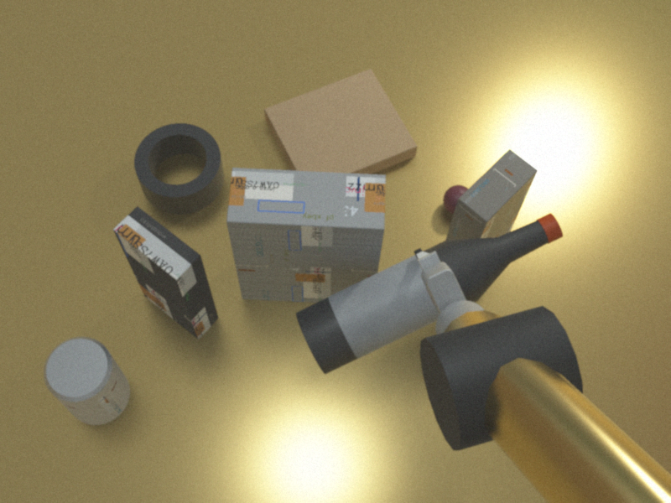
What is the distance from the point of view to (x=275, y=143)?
1.201 metres

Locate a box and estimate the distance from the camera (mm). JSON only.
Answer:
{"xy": [341, 128], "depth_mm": 1182}

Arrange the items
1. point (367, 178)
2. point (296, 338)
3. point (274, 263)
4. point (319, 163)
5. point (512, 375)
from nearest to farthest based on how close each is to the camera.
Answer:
point (512, 375)
point (367, 178)
point (274, 263)
point (296, 338)
point (319, 163)

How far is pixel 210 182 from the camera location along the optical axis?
1.118m

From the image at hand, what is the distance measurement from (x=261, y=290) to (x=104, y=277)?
208mm

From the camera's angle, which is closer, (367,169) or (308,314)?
(308,314)

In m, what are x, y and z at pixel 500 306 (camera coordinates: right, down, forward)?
(0.209, 0.070, 1.104)

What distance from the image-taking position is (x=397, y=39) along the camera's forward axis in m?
1.282

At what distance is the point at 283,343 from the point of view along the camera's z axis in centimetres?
107.8

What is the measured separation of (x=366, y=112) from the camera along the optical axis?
1194 millimetres

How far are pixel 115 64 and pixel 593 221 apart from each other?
0.706 meters

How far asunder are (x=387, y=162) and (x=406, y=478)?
0.418 meters

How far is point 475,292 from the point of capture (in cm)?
93.3

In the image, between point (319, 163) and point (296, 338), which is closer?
point (296, 338)

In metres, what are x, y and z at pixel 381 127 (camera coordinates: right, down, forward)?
(0.062, -0.170, 1.185)

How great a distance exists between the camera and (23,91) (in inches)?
48.43

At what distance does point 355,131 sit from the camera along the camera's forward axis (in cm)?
118.1

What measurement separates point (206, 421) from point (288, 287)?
187 millimetres
